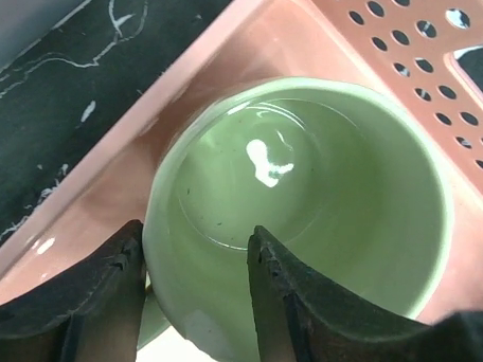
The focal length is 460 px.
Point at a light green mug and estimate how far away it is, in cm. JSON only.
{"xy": [303, 159], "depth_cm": 20.3}
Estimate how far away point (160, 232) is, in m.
0.13
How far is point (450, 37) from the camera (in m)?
0.15
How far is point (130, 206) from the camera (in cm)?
20.8
